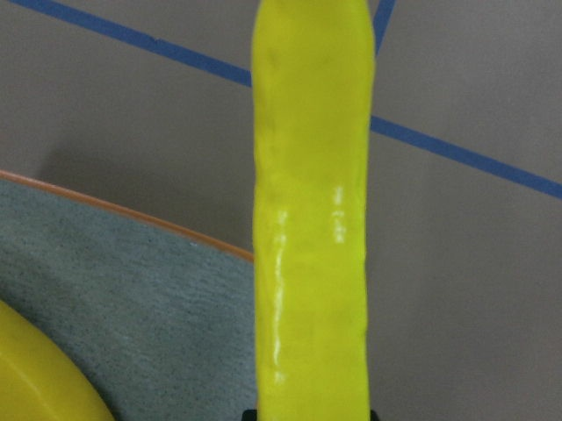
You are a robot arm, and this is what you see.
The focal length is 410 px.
Checking: how far is pixel [76, 43] from my camera right now? Give it in centimeters. Digits only.
Answer: 25.9
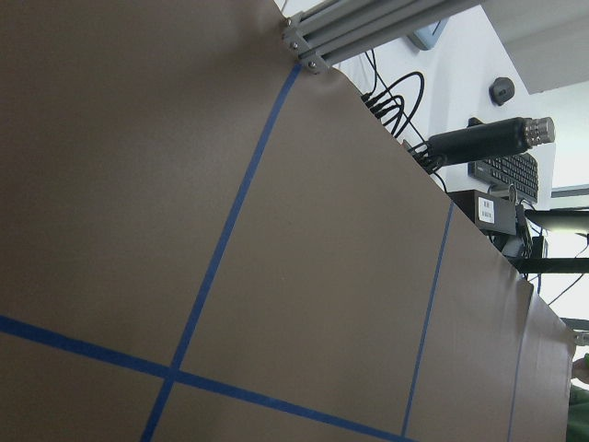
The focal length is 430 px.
Checking: how far is pixel [486, 178] from my camera right now? Give it in centimeters. Digits only.
Answer: 106.5
